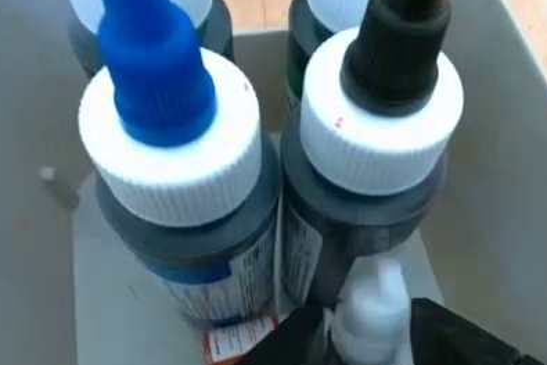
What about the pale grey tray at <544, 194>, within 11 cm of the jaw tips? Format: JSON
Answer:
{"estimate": true}
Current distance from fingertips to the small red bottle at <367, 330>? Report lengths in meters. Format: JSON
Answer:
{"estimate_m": 0.005}
